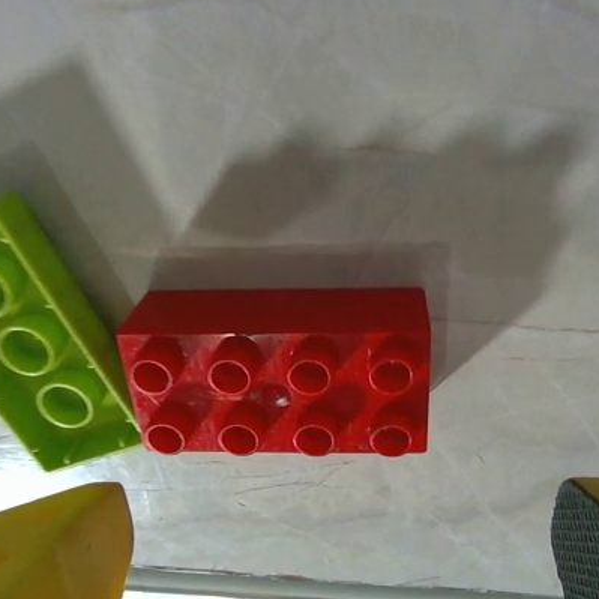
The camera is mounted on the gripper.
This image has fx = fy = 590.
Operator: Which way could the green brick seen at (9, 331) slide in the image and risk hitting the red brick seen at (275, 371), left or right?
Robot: Right
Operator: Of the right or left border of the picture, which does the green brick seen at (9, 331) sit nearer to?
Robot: Left
